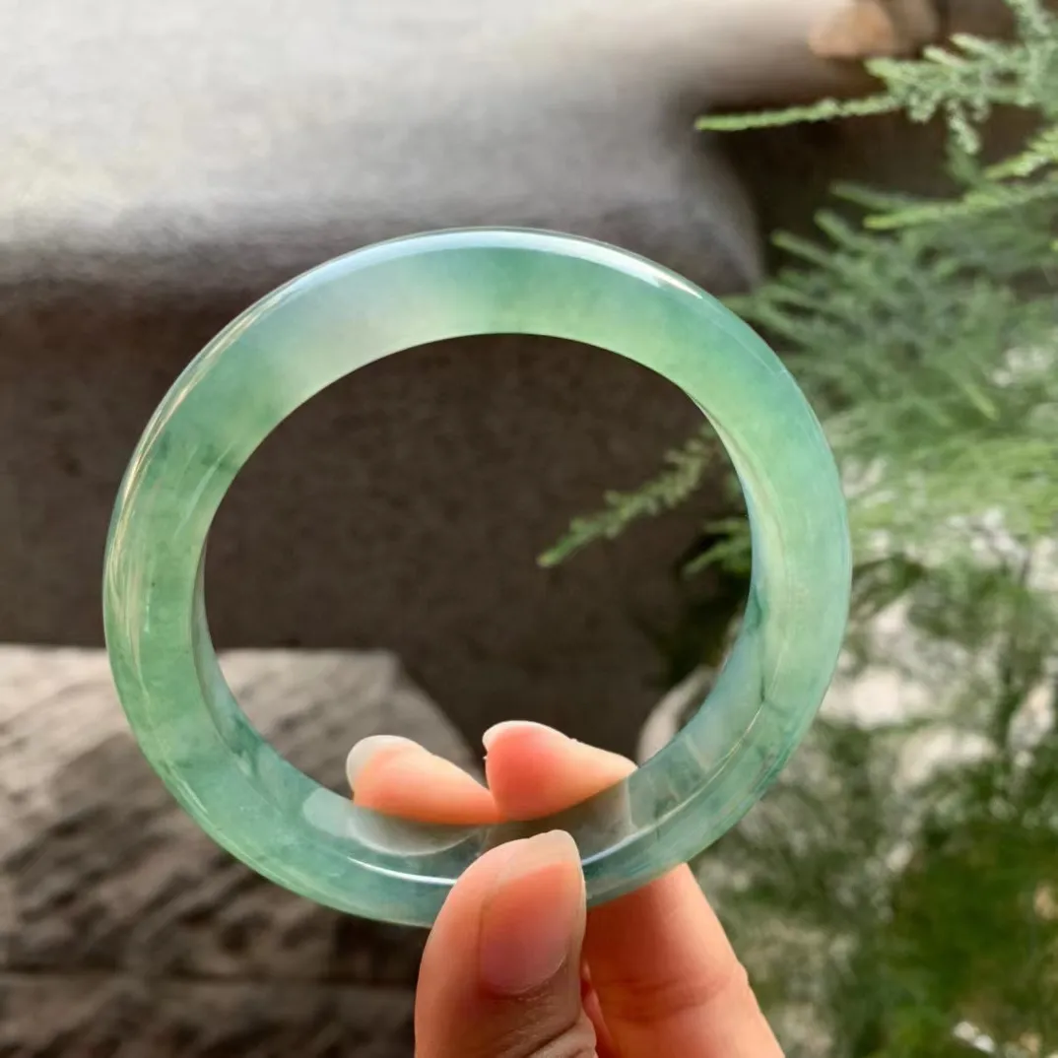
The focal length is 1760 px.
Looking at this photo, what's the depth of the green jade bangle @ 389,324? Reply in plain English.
About 16.7 cm.
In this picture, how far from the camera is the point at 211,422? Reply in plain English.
The point at 211,422 sits about 16.6 cm away.
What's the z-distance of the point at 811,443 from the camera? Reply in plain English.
Looks like 17.4 cm.
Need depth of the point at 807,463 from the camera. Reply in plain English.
Somewhere near 17.4 cm.
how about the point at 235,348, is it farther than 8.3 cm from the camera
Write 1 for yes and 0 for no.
1
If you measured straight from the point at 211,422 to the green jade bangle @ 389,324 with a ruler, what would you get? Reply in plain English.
My estimate is 1.9 cm.
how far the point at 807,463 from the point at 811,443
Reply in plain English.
That's roughly 0.2 cm.
